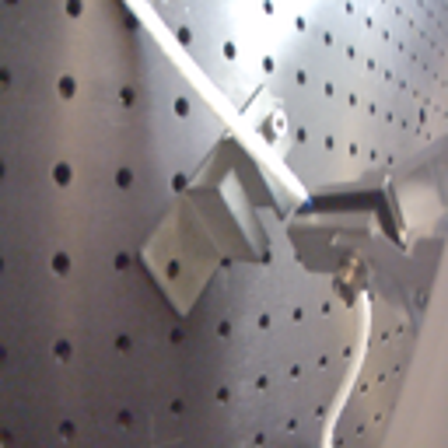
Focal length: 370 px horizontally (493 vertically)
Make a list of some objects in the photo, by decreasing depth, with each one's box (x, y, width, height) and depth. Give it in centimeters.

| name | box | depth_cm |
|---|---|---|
| metal screw | [262, 108, 25, 32] | 17.2 |
| metal bracket | [140, 88, 150, 227] | 14.6 |

